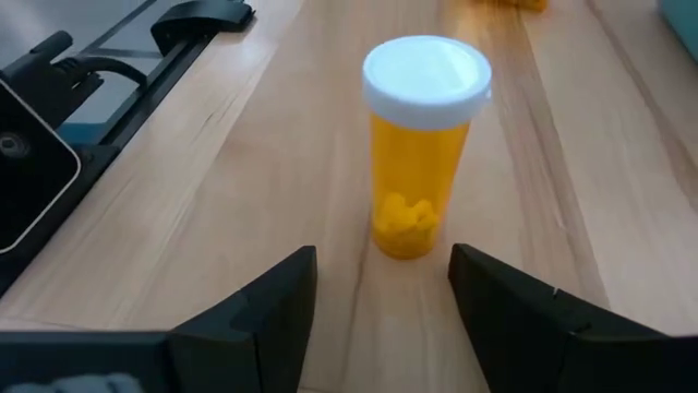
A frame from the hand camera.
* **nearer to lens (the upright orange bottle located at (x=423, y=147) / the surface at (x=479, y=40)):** the upright orange bottle located at (x=423, y=147)
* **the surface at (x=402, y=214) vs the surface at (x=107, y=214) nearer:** the surface at (x=402, y=214)
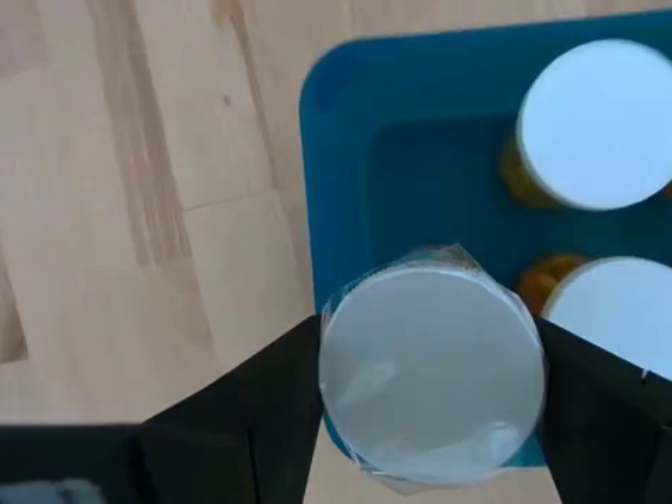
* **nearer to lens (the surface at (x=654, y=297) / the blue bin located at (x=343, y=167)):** the surface at (x=654, y=297)
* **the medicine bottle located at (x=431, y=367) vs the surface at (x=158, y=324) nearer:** the medicine bottle located at (x=431, y=367)
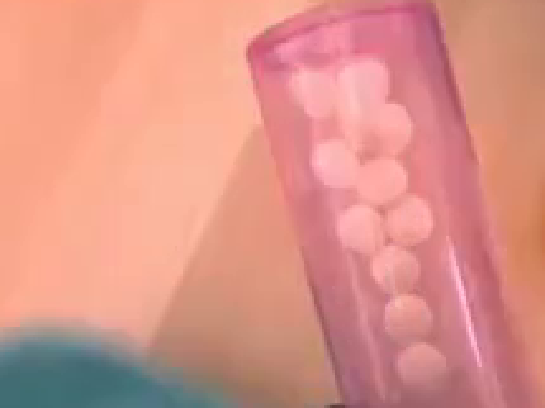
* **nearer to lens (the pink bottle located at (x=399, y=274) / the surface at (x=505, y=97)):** the pink bottle located at (x=399, y=274)
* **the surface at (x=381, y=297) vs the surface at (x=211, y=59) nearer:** the surface at (x=381, y=297)
